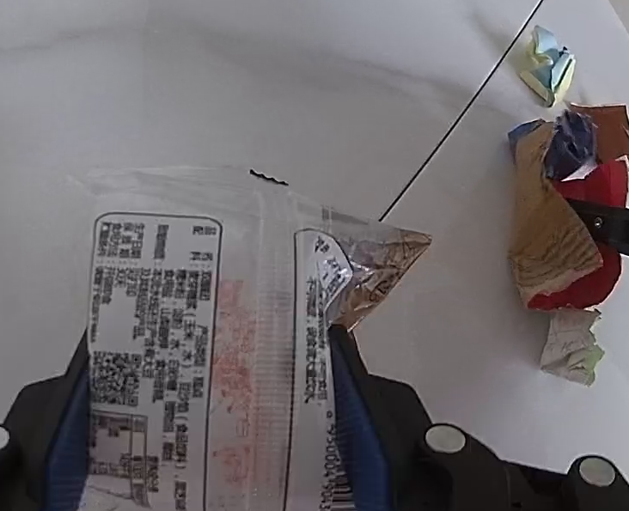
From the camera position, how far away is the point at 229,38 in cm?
27.3

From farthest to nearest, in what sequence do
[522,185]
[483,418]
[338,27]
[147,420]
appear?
[338,27] > [522,185] > [483,418] > [147,420]

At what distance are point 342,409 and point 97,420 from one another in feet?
0.157

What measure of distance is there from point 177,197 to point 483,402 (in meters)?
0.187

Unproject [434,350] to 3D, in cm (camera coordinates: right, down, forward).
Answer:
(5.7, 4.4, 24.1)

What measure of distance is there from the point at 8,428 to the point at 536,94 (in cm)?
36.6

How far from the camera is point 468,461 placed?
0.077 m

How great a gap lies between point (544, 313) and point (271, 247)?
0.691 feet

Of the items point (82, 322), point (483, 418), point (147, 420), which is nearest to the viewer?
point (147, 420)

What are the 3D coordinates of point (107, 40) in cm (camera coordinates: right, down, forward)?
(-10.6, -11.4, 24.8)

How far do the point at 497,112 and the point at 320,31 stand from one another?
0.404 ft

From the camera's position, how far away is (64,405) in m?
0.083

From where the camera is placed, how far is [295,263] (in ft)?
0.365

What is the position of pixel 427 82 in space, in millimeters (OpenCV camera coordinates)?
(72, -103, 307)

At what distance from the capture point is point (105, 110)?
0.763 feet

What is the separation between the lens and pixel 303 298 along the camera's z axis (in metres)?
0.109

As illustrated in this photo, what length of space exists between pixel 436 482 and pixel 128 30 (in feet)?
0.869

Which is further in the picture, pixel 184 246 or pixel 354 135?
pixel 354 135

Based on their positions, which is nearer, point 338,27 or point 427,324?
point 427,324

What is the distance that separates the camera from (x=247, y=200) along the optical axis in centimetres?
11.9

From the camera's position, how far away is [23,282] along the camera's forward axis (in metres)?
0.192

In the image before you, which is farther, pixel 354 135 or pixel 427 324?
pixel 354 135

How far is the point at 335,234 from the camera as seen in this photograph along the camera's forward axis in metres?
0.122
